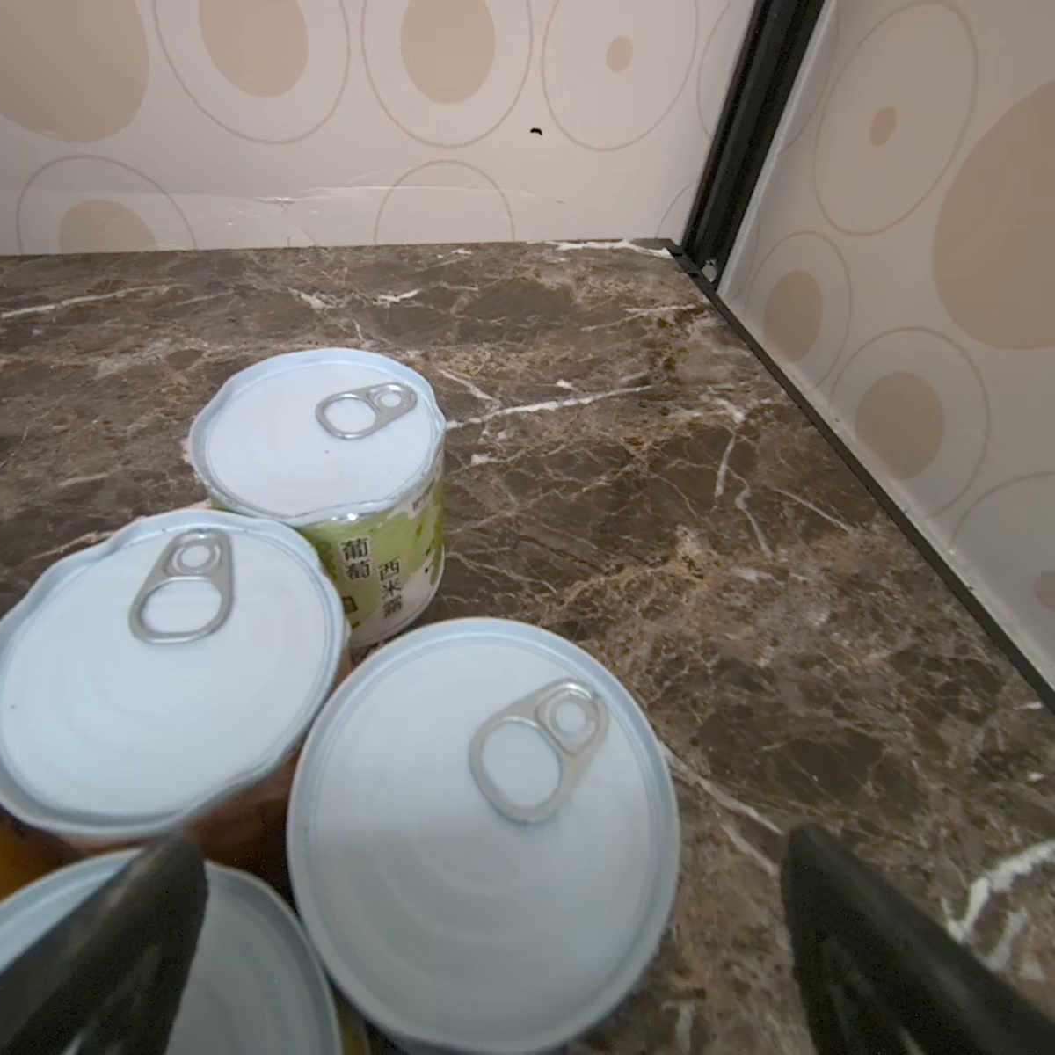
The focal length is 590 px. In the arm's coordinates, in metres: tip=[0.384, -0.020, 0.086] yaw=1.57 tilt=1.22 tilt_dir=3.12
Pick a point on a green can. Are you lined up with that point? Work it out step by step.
Green can: pixel (324, 437)
Spot straight below the gripper: (478, 888)
Gap right in the image ≈ -0.047 m
Gap up in the image ≈ 0.112 m
Image right, in the arm's axes = (cos(yaw), sin(yaw)) = (cos(1.57), sin(1.57)) = (0.001, 1.000)
Image up, in the arm's axes = (-sin(yaw), cos(yaw)) = (-1.000, 0.001)
Move = gap right × image right + gap up × image up = -0.047 × (0.001, 1.000) + 0.112 × (-1.000, 0.001) = (-0.112, -0.047) m
Target = tip + move = (0.384, -0.020) + (-0.112, -0.047) = (0.272, -0.067) m
Length of the move = √((-0.112)² + (-0.047)²) = 0.121 m
Lined up (within 0.02 m)? 0.121 ≥ 0.02, so no
